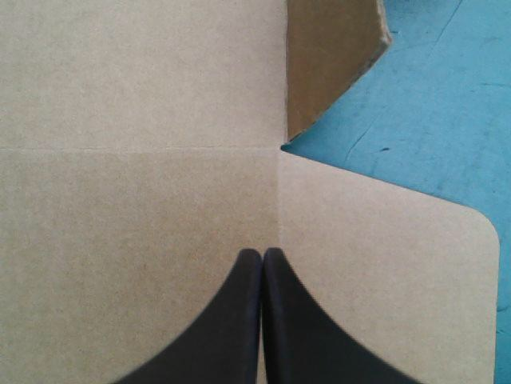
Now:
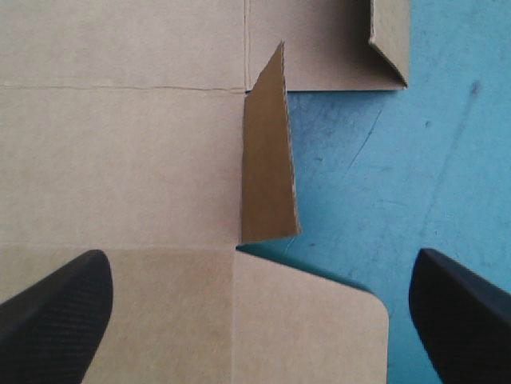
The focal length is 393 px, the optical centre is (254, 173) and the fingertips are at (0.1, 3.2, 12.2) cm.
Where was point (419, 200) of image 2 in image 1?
out of view
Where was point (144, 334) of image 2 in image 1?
[167, 261]
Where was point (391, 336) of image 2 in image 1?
[502, 269]
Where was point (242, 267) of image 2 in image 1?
[290, 172]
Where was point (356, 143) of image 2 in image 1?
[447, 7]
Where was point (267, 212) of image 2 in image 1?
[329, 62]
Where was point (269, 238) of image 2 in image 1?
[330, 102]
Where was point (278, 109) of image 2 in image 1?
out of view
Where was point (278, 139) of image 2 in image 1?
out of view
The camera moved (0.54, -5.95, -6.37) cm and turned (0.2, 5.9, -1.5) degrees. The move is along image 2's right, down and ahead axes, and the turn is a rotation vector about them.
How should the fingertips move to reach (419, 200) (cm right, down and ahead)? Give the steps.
Same point in image 1: out of view, so can't triangulate
Depth by eye: about 25.8 cm
Right of the camera: about 10.7 cm
Down from the camera: about 1.7 cm
Offset = (right, down, depth) - fingertips = (10.7, 1.7, 25.8) - (0.1, 3.2, 12.2) = (10.6, -1.5, 13.6) cm
Would the fingertips close on that exact spot? no
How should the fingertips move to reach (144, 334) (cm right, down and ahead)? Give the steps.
Same point in image 1: (167, 261)
Lens distortion: small
Corrected for the turn = (167, 261) rotated by (-0.2, -5.9, 1.5) degrees = (121, 262)
Shift in y = 262 - 334 = -72 px
Pixels from centre = 262 - 173 = 89 px
Depth = (focal length * move down - pixels from centre * move ahead) / shift = (393 * (-5.95) - 89 * (-6.37)) / (-72) = (-2338.35 - (-566.93)) / (-72) = -1771.42 / (-72) = 24.6 cm
Right of the camera: about -6.8 cm
Down from the camera: about 9.9 cm
Offset = (right, down, depth) - fingertips = (-6.8, 9.9, 24.6) - (0.1, 3.2, 12.2) = (-6.9, 6.7, 12.4) cm
Would the fingertips close on that exact spot? no
